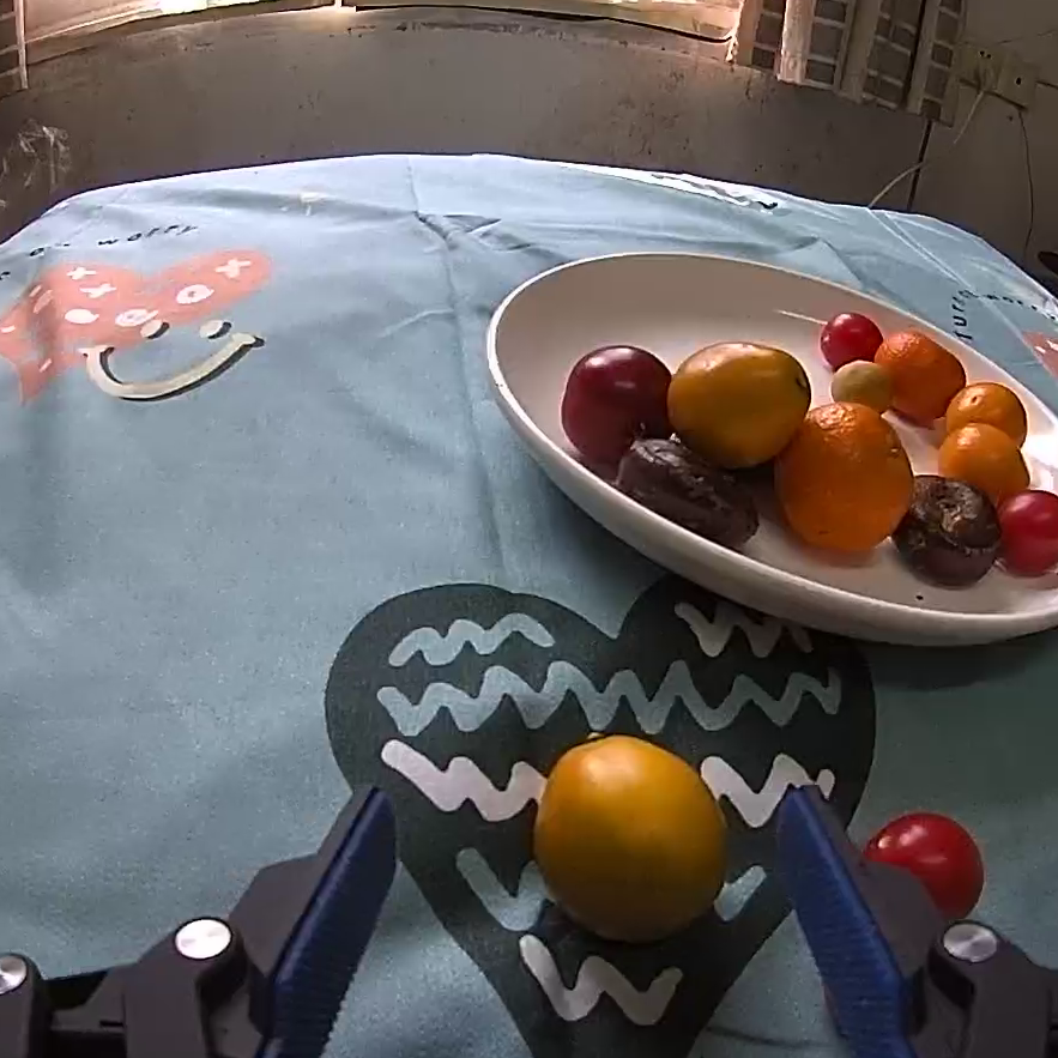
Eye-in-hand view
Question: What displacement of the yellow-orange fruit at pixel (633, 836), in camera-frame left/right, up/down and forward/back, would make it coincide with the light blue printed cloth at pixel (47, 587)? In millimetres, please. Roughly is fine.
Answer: 166 to the left, 47 up, 44 forward

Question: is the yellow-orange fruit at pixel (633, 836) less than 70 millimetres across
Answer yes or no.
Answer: yes

